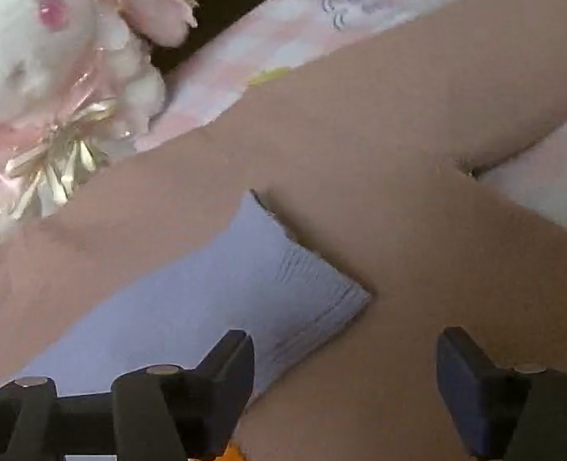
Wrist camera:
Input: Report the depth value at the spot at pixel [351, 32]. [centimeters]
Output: ~35.0 cm
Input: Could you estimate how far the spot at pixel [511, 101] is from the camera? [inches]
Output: ~9.6 in
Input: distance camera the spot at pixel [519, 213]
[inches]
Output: ~7.6 in
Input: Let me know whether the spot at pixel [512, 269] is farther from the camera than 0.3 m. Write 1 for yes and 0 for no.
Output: 0
